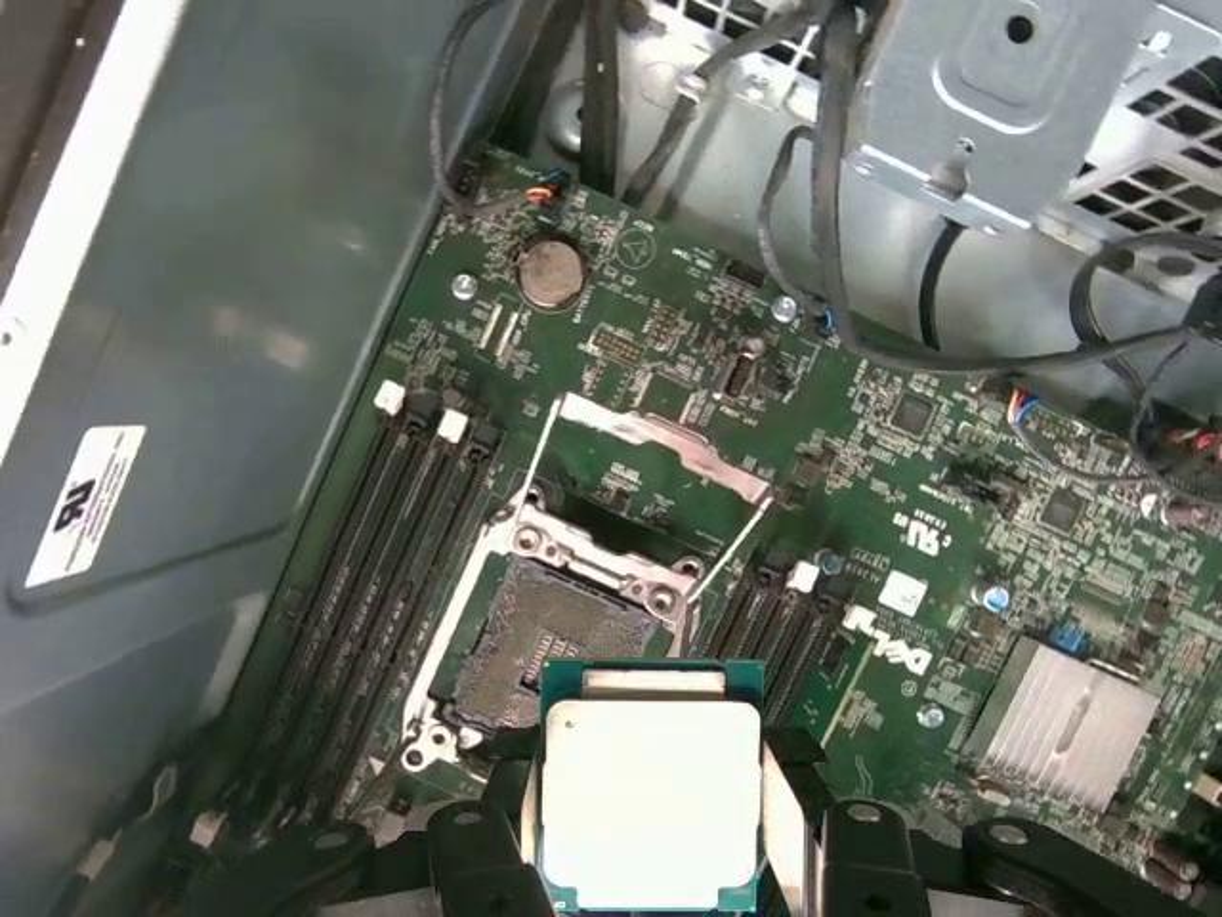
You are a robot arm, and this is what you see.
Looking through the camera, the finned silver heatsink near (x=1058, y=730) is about 9.4 in away.
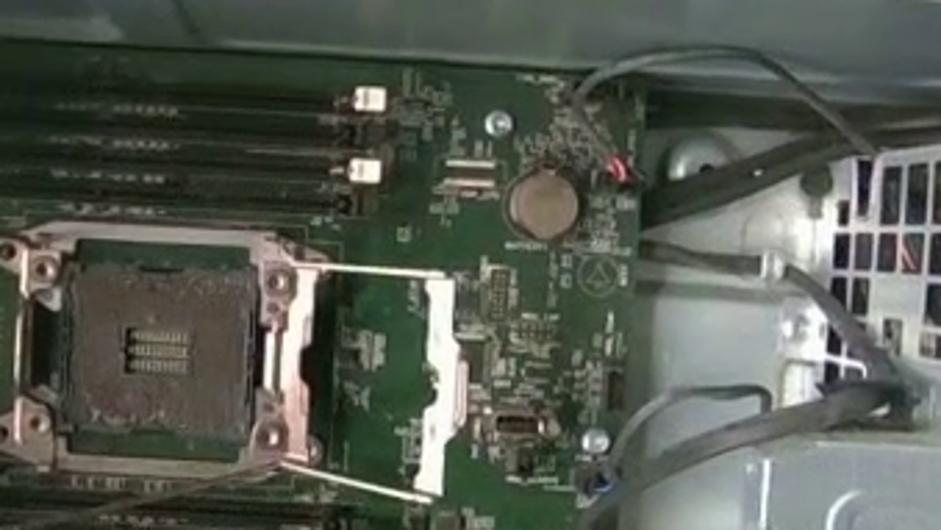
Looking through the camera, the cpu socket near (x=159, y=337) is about 13.1 in away.
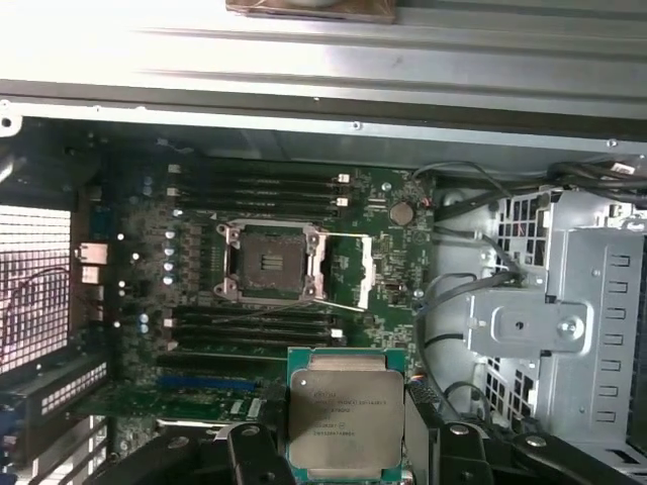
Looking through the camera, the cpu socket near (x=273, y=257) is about 14.3 in away.
